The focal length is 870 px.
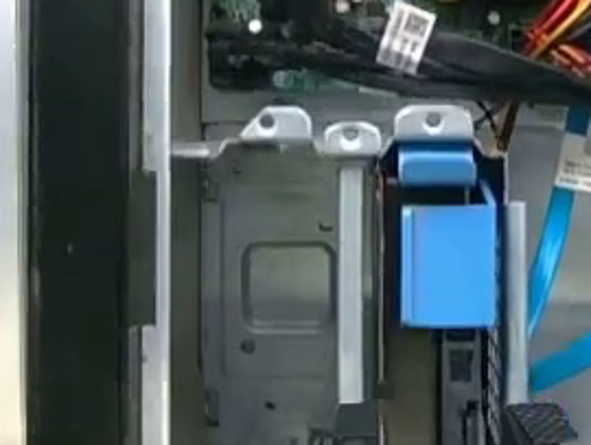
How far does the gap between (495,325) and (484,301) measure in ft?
0.037

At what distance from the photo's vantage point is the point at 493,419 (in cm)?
20.3

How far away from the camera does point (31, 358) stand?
184 mm

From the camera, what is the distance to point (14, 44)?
0.357 m

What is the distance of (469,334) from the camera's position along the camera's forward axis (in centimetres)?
19.6

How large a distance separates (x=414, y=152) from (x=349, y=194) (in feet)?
0.057

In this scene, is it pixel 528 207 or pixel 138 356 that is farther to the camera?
pixel 528 207

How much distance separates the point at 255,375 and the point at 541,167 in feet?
0.458

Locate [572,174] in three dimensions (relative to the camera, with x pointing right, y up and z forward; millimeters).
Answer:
(93, 16, 285)

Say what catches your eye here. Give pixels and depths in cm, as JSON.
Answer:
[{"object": "disk", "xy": [443, 257], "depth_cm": 19.1}]

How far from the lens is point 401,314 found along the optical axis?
0.191 meters

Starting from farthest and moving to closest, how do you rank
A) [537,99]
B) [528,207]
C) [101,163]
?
[528,207]
[537,99]
[101,163]

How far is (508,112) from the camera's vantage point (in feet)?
0.903

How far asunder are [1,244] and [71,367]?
0.198m

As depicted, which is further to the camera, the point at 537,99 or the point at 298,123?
the point at 537,99

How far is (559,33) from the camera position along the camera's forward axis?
256 millimetres

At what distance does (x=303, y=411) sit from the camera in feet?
1.169

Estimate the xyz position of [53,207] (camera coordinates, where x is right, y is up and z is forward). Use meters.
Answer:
(-0.048, 0.004, 0.180)
